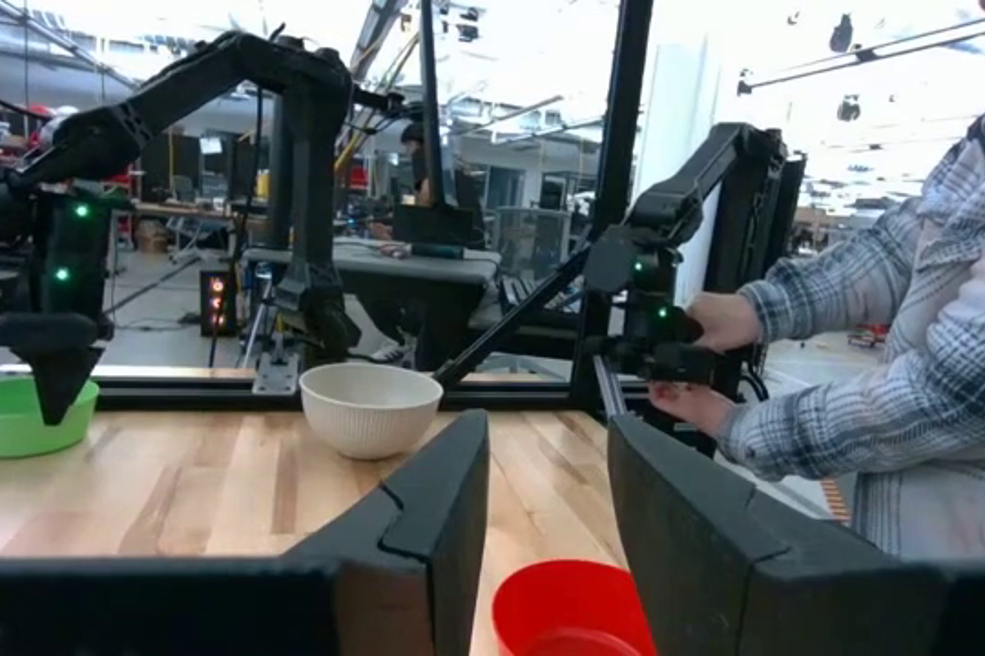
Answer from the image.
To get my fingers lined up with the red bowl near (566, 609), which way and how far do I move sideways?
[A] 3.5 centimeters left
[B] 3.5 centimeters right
[B] 3.5 centimeters right
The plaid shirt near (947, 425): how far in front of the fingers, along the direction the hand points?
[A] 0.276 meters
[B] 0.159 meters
[A] 0.276 meters
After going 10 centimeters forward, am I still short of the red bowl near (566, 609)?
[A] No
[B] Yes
[B] Yes
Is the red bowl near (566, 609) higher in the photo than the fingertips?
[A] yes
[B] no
[B] no
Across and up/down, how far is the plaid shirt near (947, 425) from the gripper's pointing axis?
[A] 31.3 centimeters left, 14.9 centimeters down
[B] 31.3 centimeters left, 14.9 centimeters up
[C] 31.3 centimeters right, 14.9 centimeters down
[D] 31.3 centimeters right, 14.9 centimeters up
[C] 31.3 centimeters right, 14.9 centimeters down
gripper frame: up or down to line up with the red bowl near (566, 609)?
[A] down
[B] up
[A] down
